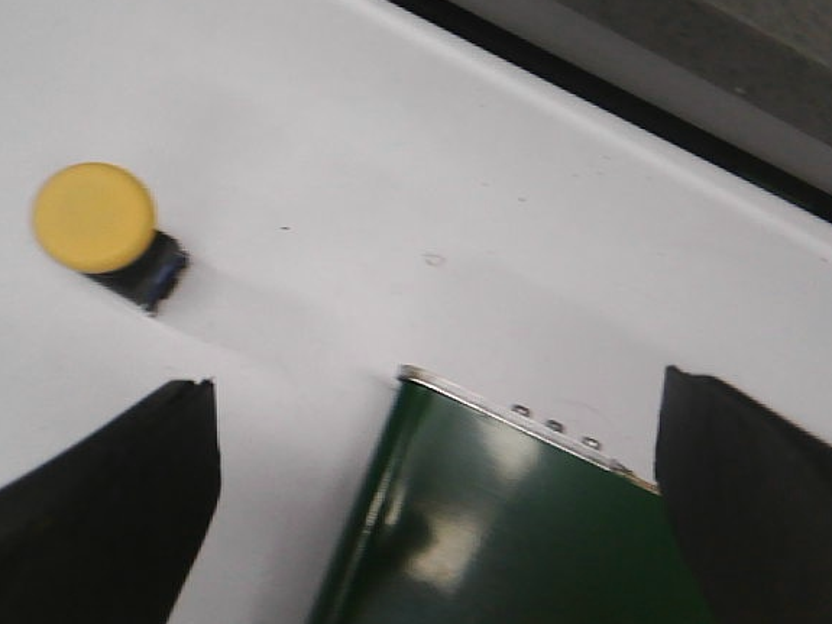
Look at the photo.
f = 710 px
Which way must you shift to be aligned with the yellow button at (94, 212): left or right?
Left for the yellow button at (94, 212).
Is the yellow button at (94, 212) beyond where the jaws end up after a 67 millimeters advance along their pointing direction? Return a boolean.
True
